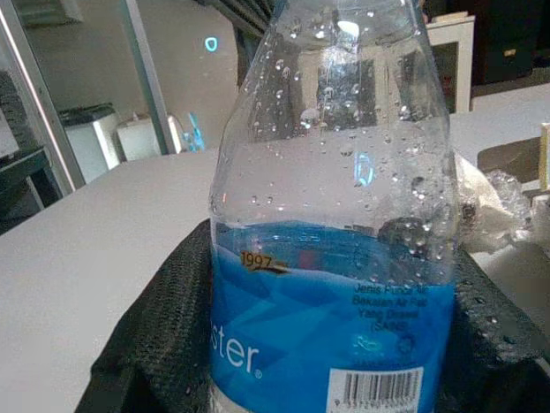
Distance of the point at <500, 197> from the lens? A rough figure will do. 0.23 meters
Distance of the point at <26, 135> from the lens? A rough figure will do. 1.21 meters
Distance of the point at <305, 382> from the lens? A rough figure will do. 0.06 meters
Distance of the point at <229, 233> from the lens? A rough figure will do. 0.07 meters
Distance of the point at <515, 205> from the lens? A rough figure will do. 0.23 meters
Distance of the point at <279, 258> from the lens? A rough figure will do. 0.06 meters
